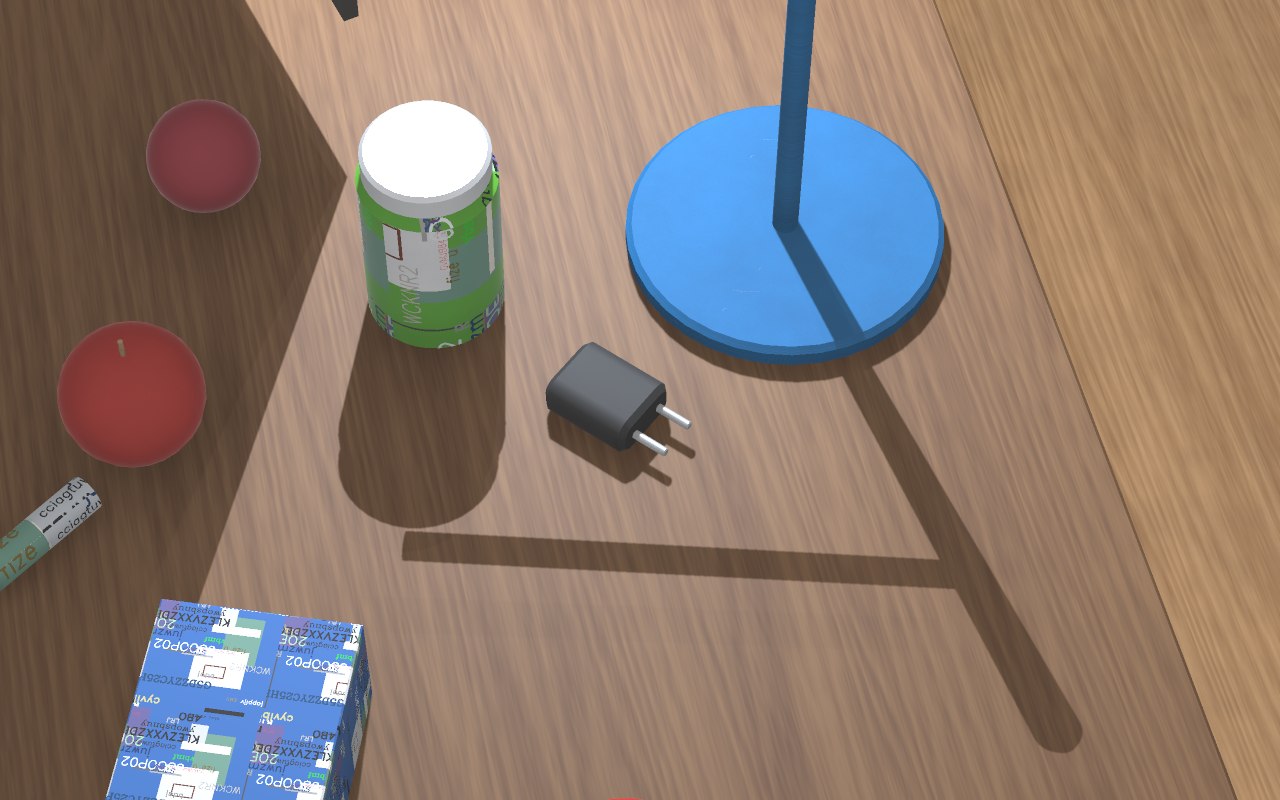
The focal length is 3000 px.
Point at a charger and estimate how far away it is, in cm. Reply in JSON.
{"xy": [610, 398], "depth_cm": 142.4}
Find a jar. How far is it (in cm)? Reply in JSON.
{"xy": [430, 224], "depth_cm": 138.5}
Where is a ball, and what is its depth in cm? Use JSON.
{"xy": [203, 156], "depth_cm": 147.1}
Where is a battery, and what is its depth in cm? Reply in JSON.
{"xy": [45, 528], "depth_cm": 138.5}
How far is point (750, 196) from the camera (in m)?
1.51
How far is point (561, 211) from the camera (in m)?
1.52
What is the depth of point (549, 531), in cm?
140.6
